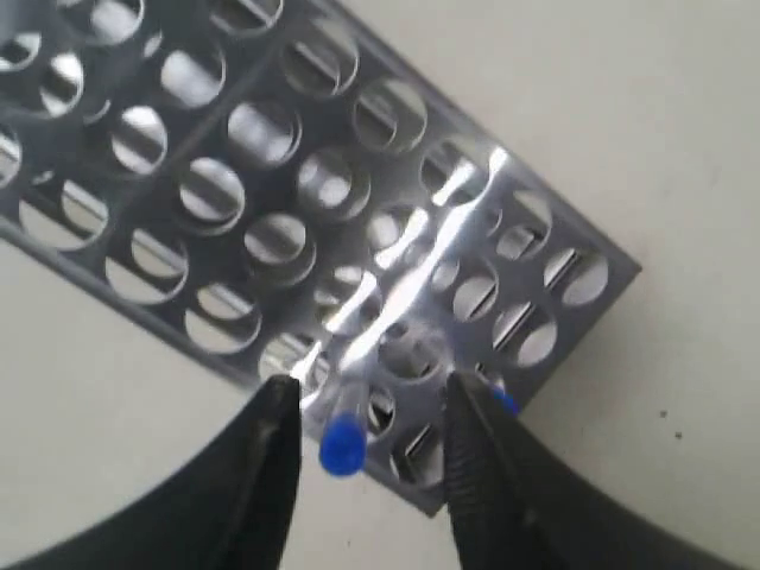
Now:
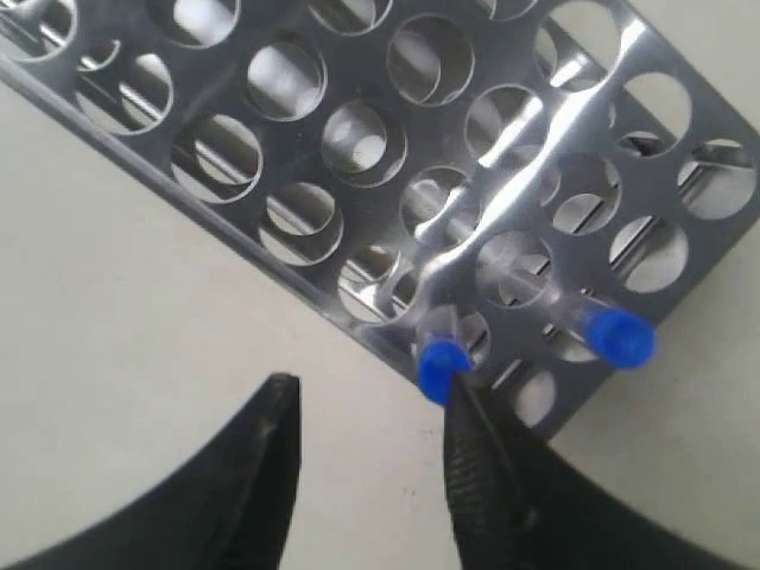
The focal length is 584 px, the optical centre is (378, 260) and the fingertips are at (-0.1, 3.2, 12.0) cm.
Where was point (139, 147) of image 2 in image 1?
[76, 260]
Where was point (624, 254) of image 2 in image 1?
[509, 335]
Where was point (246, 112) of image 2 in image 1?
[172, 228]
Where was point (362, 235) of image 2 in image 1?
[278, 327]
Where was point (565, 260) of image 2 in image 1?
[457, 341]
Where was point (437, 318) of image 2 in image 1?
[348, 393]
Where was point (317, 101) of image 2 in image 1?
[237, 216]
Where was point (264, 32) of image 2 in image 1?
[188, 163]
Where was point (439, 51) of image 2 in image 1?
[341, 176]
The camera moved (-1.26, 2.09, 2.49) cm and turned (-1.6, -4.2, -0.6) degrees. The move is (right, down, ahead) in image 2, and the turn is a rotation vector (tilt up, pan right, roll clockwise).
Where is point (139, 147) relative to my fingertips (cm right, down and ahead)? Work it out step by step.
Same point in image 1: (76, 260)
Lens distortion: small
Corrected for the turn = (76, 260) rotated by (1.6, 4.2, 0.6) degrees = (128, 241)
Shift in y = 241 - 147 = 94 px
Pixels from centre = 241 - 260 = -19 px
Depth = (focal length * move down - pixels from centre * move ahead) / shift = (584 * 2.09 - (-19) * 2.49) / 94 = (1220.56 - (-47.31)) / 94 = 1267.87 / 94 = 13.5 cm
Right of the camera = (x - centre x) * depth / focal length = (139 - 378) * 13.5 / 584 = -5.5 cm
Down from the camera = (y - centre y) * depth / focal length = (147 - 260) * 13.5 / 584 = -2.6 cm
From the fingertips = (right, down, depth) - fingertips = (-5.5, -2.6, 13.5) - (-0.1, 3.2, 12.0) = (-5.4, -5.8, 1.5) cm
Between the fingers? no
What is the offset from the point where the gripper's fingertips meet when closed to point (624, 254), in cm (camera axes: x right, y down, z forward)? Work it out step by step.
Same point in image 1: (509, 335)
Lens distortion: small
Corrected for the turn = (509, 335) rotated by (1.6, 4.2, 0.6) degrees = (554, 321)
Shift in x = 554 - 624 = -70 px
Pixels from centre = 554 - 378 = 176 px
Depth = (focal length * move right - pixels from centre * move ahead) / shift = (584 * (-1.26) - 176 * 2.49) / (-70) = (-735.84 - 438.24) / (-70) = -1174.08 / (-70) = 16.8 cm
Right of the camera = (x - centre x) * depth / focal length = (624 - 378) * 16.8 / 584 = 7.1 cm
Down from the camera = (y - centre y) * depth / focal length = (254 - 260) * 16.8 / 584 = -0.2 cm
From the fingertips = (right, down, depth) - fingertips = (7.1, -0.2, 16.8) - (-0.1, 3.2, 12.0) = (7.2, -3.4, 4.8) cm
Between the fingers? no
